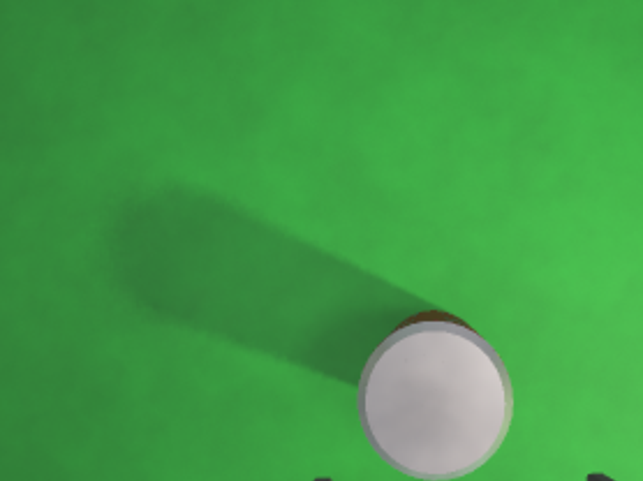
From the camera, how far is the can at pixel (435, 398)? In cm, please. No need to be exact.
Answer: I'd say 20 cm.
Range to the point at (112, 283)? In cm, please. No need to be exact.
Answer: The camera is 37 cm from the point at (112, 283).
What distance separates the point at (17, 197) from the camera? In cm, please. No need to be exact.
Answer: It's roughly 39 cm from the lens.
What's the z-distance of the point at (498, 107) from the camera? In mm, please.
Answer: Roughly 321 mm.
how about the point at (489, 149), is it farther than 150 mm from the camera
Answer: Yep.
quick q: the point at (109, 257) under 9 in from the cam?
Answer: Nope.
